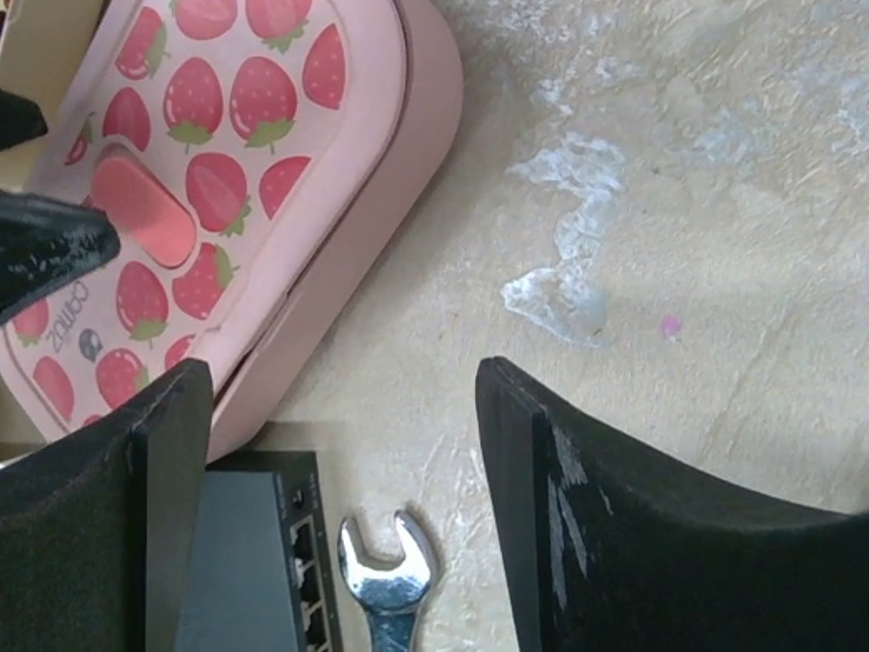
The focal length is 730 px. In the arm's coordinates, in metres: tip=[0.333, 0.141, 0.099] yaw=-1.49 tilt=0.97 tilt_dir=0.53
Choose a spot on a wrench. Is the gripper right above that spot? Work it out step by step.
Wrench: pixel (386, 586)
Spot straight below the gripper: (496, 354)
Gap right in the picture ≈ -0.038 m
Gap up in the picture ≈ -0.078 m
Picture right, in the arm's axes = (cos(yaw), sin(yaw)) = (cos(-1.49), sin(-1.49)) = (0.081, -0.997)
Picture up, in the arm's axes = (-sin(yaw), cos(yaw)) = (0.997, 0.081)
Move = gap right × picture right + gap up × picture up = -0.038 × (0.081, -0.997) + (-0.078) × (0.997, 0.081) = (-0.081, 0.032) m
Target = tip + move = (0.333, 0.141) + (-0.081, 0.032) = (0.252, 0.173) m
Distance to move = √((-0.081)² + 0.032²) = 0.087 m
Lined up (within 0.02 m)? 0.087 ≥ 0.02, so no
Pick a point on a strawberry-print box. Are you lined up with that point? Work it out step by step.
Strawberry-print box: pixel (254, 130)
Spot straight below the gripper: (496, 354)
Gap right in the picture ≈ -0.047 m
Gap up in the picture ≈ 0.063 m
Picture right, in the arm's axes = (cos(yaw), sin(yaw)) = (cos(-1.49), sin(-1.49)) = (0.081, -0.997)
Picture up, in the arm's axes = (-sin(yaw), cos(yaw)) = (0.997, 0.081)
Move = gap right × picture right + gap up × picture up = -0.047 × (0.081, -0.997) + 0.063 × (0.997, 0.081) = (0.059, 0.052) m
Target = tip + move = (0.333, 0.141) + (0.059, 0.052) = (0.392, 0.193) m
Distance to move = √(0.059² + 0.052²) = 0.079 m
Lined up (within 0.02 m)? 0.079 ≥ 0.02, so no
